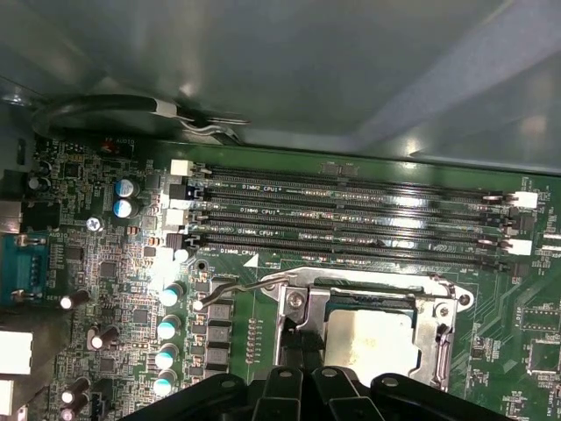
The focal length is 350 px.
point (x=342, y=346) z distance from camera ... 159 mm
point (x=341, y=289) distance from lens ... 162 mm
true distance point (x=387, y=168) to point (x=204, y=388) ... 119 mm
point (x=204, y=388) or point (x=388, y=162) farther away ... point (x=388, y=162)
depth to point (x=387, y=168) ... 162 mm
